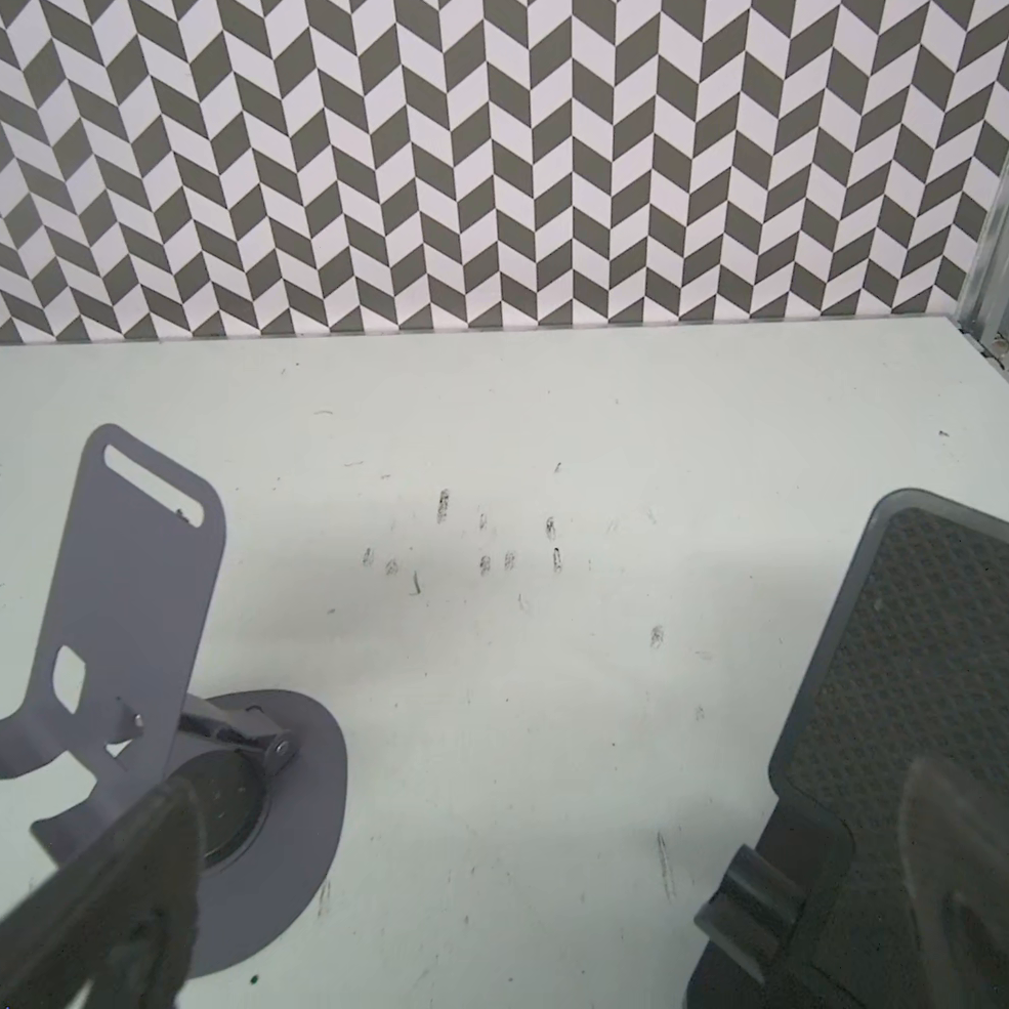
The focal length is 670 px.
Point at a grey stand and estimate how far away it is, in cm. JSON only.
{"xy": [256, 750], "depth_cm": 20.9}
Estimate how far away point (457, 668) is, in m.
0.25
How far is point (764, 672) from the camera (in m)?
0.25
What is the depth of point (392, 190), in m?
0.44
